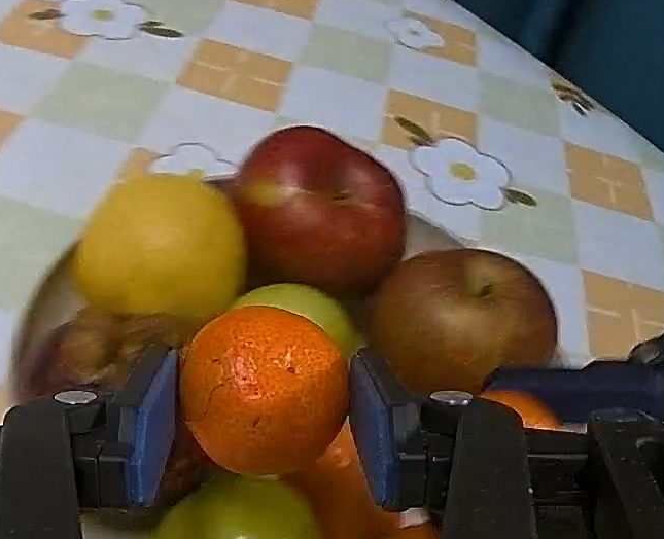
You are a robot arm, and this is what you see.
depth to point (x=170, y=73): 15.0 in
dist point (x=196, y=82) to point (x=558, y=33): 14.3 in
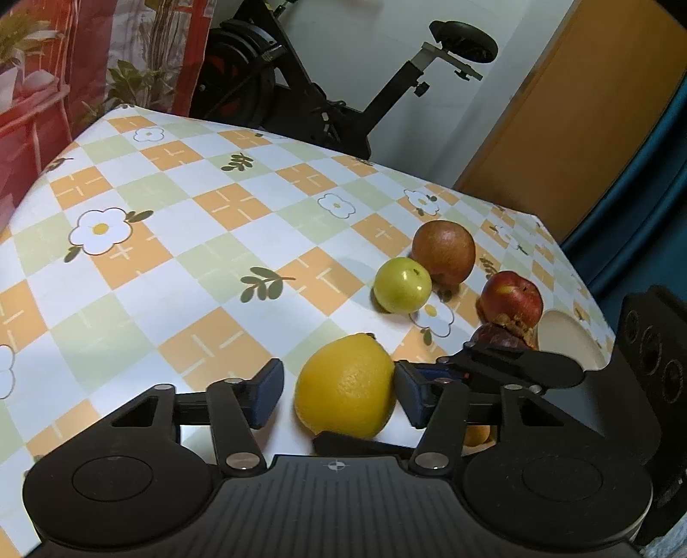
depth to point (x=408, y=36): 34.4 in
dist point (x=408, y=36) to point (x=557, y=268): 38.0 in
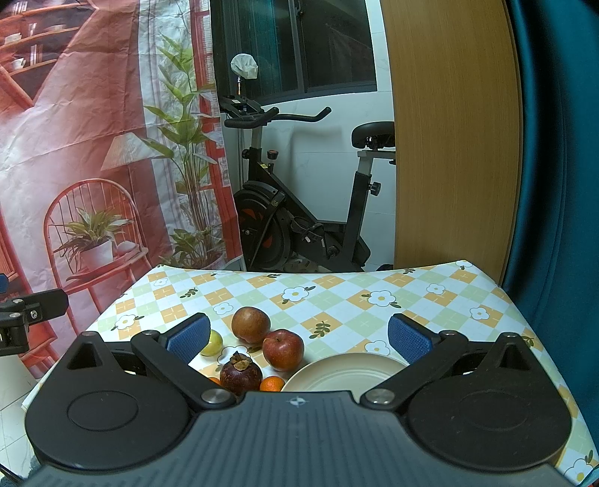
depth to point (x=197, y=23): 36.1 in
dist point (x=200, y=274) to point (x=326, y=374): 18.4 in
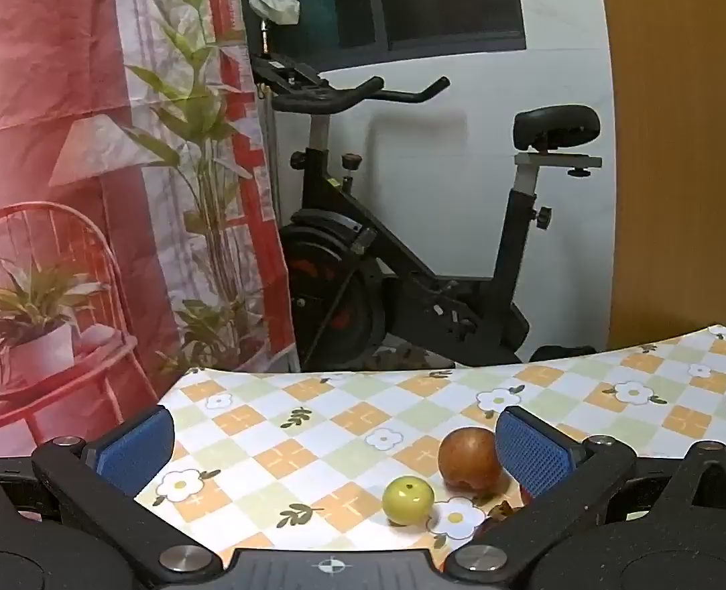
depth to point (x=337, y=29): 62.3 in
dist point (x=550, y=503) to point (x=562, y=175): 52.9 in
